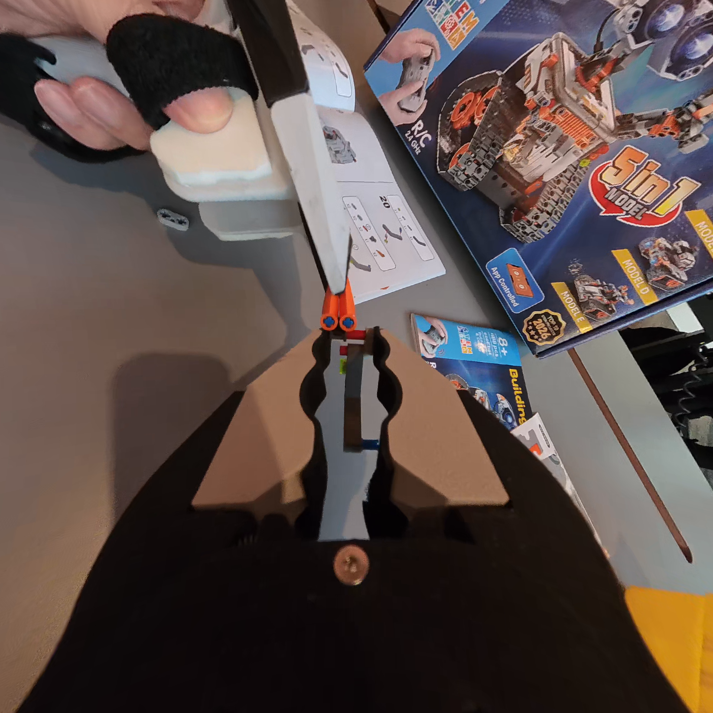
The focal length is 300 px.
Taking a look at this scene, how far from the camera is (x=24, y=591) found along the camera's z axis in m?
0.102

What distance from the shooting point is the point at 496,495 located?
0.065m

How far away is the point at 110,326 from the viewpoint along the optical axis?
0.140 meters

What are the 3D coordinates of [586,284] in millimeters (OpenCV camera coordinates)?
(183, -57, 238)

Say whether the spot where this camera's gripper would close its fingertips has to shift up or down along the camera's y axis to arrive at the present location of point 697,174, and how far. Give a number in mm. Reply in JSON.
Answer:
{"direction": "up", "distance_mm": 108}

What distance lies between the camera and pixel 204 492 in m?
0.065

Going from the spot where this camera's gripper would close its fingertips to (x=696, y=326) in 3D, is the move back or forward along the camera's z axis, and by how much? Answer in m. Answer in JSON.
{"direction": "forward", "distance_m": 2.579}

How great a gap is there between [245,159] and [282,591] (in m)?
0.126

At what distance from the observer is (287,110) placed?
9.8 centimetres

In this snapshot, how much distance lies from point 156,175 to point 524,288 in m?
0.281

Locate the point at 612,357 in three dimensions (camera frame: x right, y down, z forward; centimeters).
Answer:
(34.9, 0.1, 40.8)

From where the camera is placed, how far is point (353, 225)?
9.53 inches

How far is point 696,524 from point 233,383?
0.557 metres

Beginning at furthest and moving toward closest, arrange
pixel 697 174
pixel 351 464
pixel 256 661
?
pixel 697 174 > pixel 351 464 > pixel 256 661

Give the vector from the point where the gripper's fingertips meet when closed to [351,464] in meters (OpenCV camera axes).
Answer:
(-0.001, 0.076, 0.023)

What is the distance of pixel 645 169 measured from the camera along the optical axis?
20.9 centimetres

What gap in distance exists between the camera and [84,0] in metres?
0.091

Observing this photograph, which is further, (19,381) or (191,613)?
(19,381)

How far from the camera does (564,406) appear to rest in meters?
0.308

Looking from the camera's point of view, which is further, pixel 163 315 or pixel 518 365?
pixel 518 365

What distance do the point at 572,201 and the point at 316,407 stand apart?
0.260 meters

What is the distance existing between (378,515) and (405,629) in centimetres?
13.5

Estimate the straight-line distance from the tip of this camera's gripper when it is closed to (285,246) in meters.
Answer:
0.093

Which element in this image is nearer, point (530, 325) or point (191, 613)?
point (191, 613)

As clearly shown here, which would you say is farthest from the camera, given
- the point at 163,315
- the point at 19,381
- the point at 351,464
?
the point at 351,464

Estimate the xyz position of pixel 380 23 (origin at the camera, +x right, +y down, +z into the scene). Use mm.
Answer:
(32, -444, 399)

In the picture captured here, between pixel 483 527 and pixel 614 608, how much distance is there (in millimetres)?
21
